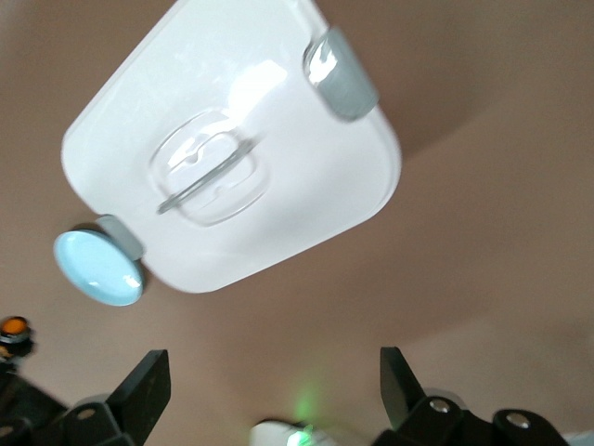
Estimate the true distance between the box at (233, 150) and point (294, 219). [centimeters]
8.8 cm
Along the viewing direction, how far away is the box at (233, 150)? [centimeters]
32.8 cm
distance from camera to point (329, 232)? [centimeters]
35.0 cm
